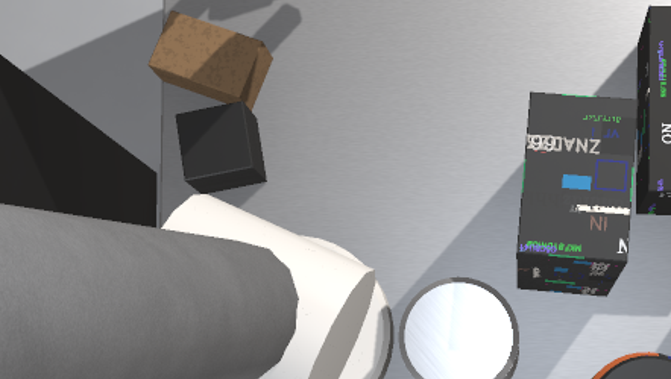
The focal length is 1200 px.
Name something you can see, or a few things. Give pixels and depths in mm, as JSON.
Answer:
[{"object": "can", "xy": [460, 340], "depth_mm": 725}]

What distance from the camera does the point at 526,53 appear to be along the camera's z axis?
0.871 meters

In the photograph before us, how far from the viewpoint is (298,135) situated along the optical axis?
2.898 ft

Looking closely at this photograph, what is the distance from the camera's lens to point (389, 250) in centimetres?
85.5

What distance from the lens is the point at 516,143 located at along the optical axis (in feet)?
2.814

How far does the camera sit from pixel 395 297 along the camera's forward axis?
84.7 cm

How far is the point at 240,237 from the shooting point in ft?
2.190

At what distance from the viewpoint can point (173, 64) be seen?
866 mm

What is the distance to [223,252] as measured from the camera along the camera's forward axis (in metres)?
0.559
